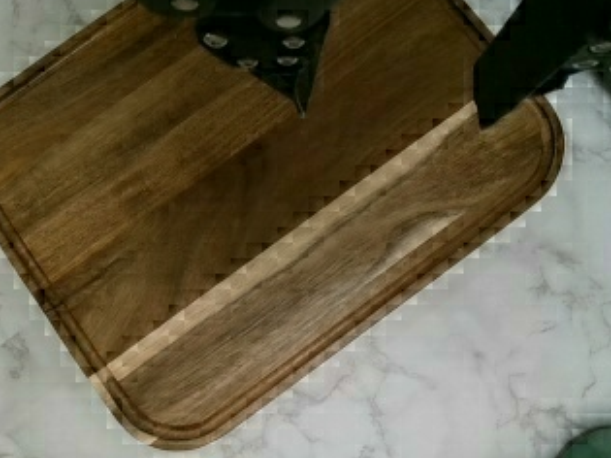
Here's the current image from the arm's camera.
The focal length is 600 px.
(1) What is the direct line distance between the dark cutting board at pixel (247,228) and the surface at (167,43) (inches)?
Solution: Looks like 6.2 in.
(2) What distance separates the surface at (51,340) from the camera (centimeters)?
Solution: Depth: 44.1 cm.
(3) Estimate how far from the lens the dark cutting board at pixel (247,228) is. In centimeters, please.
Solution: 44.0 cm, roughly.
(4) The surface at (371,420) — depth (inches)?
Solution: 17.2 in, roughly.
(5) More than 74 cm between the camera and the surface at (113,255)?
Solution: No
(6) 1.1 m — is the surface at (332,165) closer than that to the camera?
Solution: Yes
